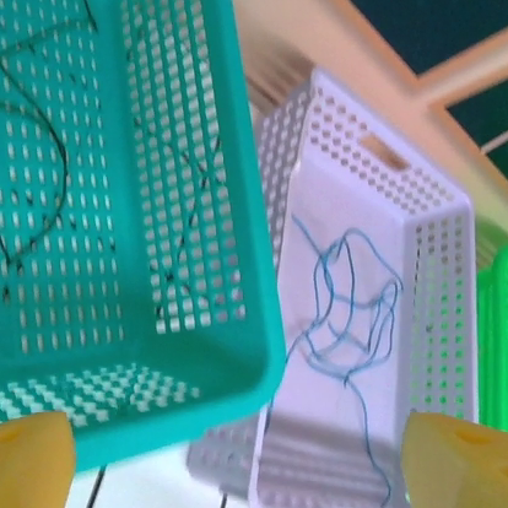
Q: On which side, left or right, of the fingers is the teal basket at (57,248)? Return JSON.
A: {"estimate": "left"}
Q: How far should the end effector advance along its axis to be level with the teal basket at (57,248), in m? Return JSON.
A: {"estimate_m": 0.212}
